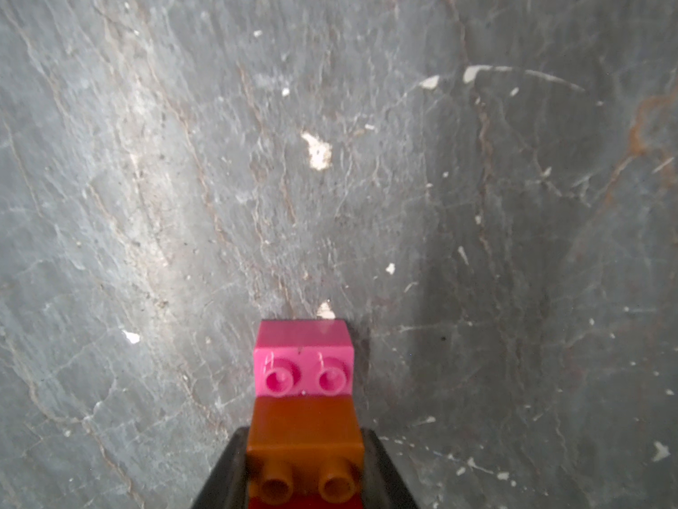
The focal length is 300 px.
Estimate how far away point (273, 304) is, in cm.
11.0
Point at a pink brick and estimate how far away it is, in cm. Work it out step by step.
Location: (304, 351)
Edge pixels: (253, 358), (353, 357)
Size in pixels = sqrt((353 - 253)**2 + (358 - 357)**2) = 100 px
Real size ~ 3.1 cm
Depth = focal length * real size / size in pixels = 300 * 3.1 / 100 = 9.3 cm
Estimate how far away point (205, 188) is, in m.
0.097
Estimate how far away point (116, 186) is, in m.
0.096
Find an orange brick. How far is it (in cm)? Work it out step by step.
Location: (306, 450)
Edge pixels: (247, 451), (363, 448)
Size in pixels = sqrt((363 - 247)**2 + (451 - 448)**2) = 116 px
Real size ~ 3.1 cm
Depth = focal length * real size / size in pixels = 300 * 3.1 / 116 = 8.0 cm
